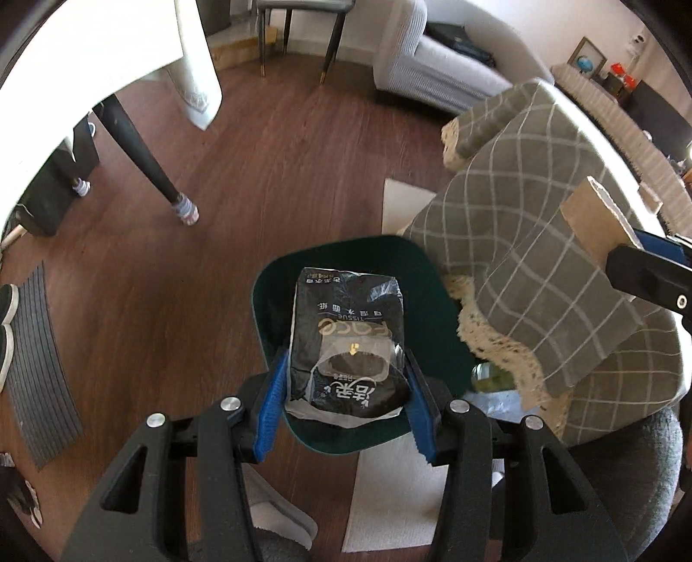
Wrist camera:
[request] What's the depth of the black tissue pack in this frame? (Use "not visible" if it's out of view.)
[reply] 11.0 cm
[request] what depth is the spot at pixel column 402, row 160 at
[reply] 82.3 cm
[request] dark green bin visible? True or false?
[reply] true
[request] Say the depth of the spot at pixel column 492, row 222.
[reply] 25.5 cm
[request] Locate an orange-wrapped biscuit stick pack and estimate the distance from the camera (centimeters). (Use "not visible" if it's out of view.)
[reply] not visible
